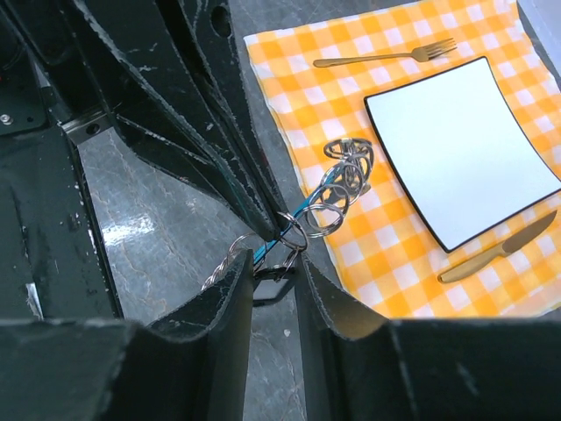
Query: Which way is the orange checked cloth at pixel x=388, y=259 from the fingertips, left or right, and how far?
Result: 13.1 centimeters to the right
Query: How far forward must the end effector still travel before its fingertips come level with the orange checked cloth at pixel x=388, y=259?
Result: 13.5 centimeters
